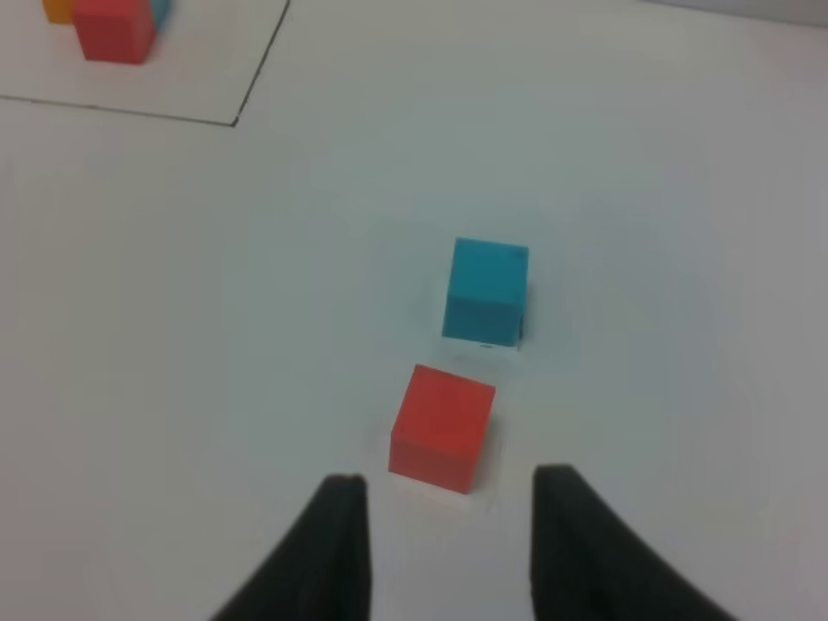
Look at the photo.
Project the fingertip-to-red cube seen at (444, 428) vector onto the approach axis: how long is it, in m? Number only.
0.214
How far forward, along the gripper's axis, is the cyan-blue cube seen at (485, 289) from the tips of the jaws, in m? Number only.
0.283
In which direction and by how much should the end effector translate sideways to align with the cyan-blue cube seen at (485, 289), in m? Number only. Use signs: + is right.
0.042
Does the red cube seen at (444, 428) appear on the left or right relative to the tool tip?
right
